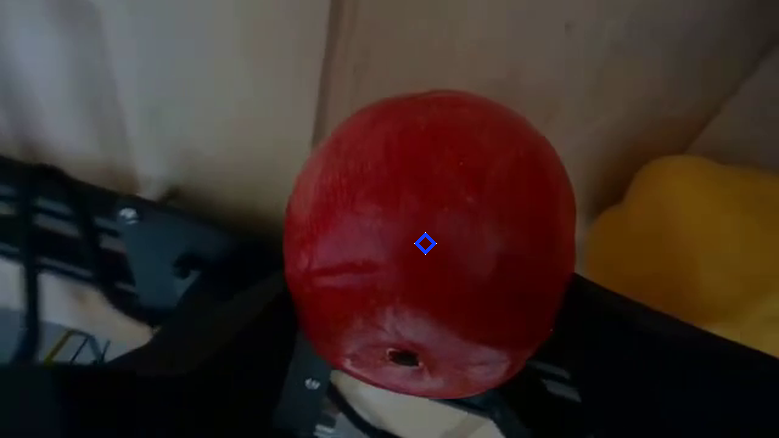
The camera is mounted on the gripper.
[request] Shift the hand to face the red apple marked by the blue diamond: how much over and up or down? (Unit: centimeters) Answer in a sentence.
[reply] The gripper is lined up with the red apple marked by the blue diamond once it moves 0.4 cm left and 2.5 cm up.
